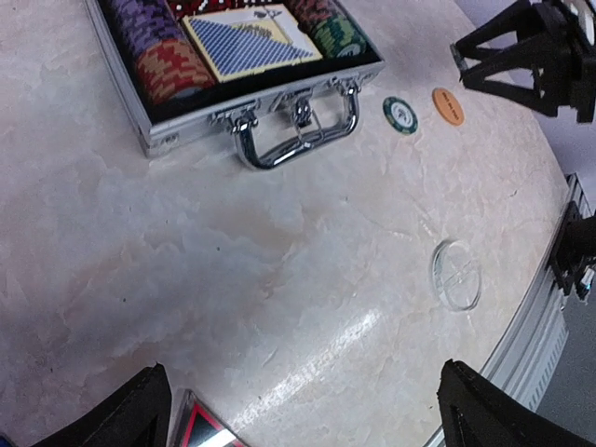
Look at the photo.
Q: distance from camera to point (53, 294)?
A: approx. 140 mm
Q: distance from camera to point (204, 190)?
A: approx. 193 mm
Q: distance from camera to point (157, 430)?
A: approx. 82 mm
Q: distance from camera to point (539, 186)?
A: approx. 395 mm
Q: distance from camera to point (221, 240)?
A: approx. 189 mm
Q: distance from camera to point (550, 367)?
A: approx. 305 mm
